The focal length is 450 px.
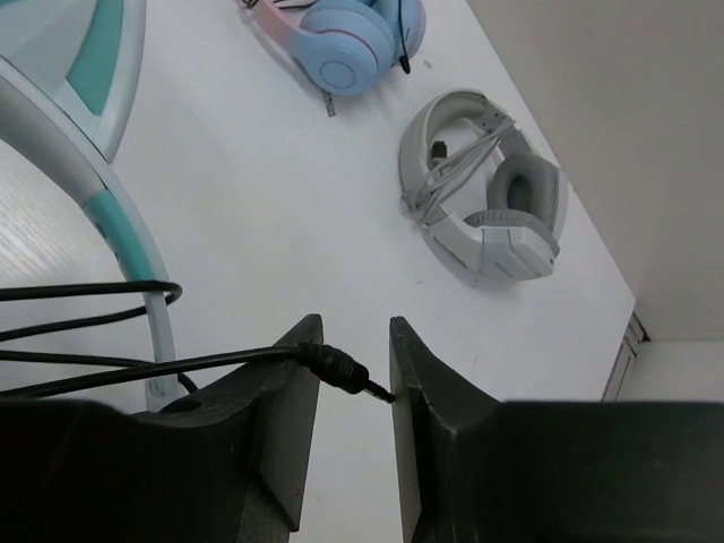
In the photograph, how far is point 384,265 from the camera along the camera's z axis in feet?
1.465

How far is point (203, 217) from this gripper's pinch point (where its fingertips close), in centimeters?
24.4

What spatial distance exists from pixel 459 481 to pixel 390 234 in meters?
0.419

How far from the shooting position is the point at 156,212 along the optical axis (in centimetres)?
32.9

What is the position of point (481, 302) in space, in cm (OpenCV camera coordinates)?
(12.9, 4.0, 52.4)

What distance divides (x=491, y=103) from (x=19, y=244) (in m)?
0.471

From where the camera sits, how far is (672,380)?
2.313 ft

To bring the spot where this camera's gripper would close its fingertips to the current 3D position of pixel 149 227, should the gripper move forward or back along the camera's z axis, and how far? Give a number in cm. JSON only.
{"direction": "forward", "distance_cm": 17.6}

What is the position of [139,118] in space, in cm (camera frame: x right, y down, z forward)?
(-17.5, -11.3, 33.2)

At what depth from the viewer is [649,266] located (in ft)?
2.293

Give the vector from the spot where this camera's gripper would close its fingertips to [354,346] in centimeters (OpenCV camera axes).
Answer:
(-1.0, 5.4, 26.3)

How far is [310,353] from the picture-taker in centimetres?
11.2

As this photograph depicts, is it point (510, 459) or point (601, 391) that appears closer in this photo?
point (510, 459)

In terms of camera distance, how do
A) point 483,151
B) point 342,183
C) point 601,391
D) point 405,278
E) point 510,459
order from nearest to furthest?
point 510,459 < point 342,183 < point 405,278 < point 483,151 < point 601,391

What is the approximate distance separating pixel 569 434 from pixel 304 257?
37.3cm

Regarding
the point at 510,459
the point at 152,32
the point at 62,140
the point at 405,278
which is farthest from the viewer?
the point at 405,278

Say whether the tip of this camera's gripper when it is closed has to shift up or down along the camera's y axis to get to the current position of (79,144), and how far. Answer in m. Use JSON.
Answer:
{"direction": "up", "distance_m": 0.046}

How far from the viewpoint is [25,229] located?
0.924 feet

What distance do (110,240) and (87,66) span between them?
0.129 feet

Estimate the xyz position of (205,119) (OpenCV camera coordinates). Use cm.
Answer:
(-13.7, -12.2, 36.2)

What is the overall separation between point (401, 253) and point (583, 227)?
0.379 meters

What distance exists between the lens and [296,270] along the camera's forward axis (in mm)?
390

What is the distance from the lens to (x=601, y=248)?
27.97 inches

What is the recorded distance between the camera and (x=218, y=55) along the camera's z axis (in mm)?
377

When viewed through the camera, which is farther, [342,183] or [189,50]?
[342,183]

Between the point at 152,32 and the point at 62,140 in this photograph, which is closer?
the point at 62,140

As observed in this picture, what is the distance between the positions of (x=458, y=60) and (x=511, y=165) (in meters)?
0.162
